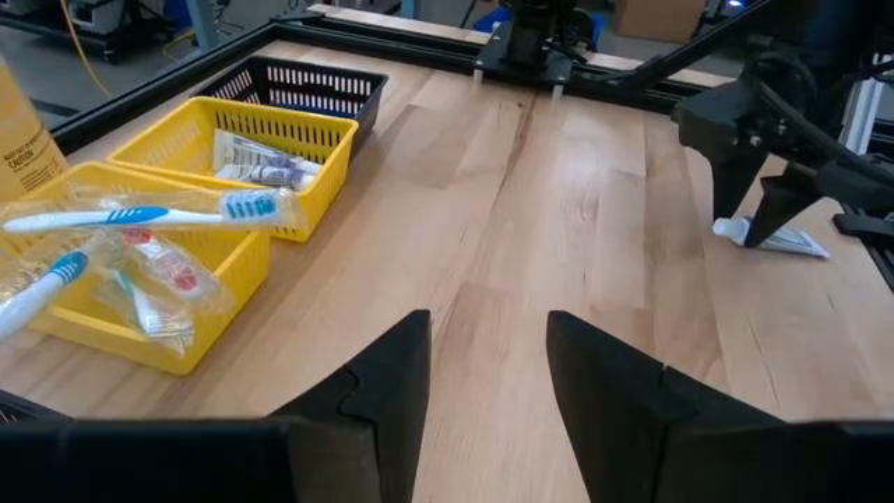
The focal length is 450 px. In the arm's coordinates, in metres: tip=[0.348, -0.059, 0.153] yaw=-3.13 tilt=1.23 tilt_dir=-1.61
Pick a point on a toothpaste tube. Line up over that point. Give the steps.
Toothpaste tube: pixel (789, 239)
Where the gripper would land: below the picture
Error right in the picture ≈ 0.301 m
Error up in the picture ≈ 0.236 m
Picture right, in the arm's axes = (cos(yaw), sin(yaw)) = (cos(-3.13), sin(-3.13)) = (-1.000, -0.012)
Picture up, in the arm's axes = (-sin(yaw), cos(yaw)) = (0.012, -1.000)
Move = error right × picture right + error up × picture up = 0.301 × (-1.000, -0.012) + 0.236 × (0.012, -1.000) = (-0.298, -0.240) m
New position = tip + move = (0.348, -0.059) + (-0.298, -0.240) = (0.050, -0.299) m
Distance to move = √((-0.298)² + (-0.240)²) = 0.383 m
Lined up already (within 0.02 m)? 0.383 ≥ 0.02, so no
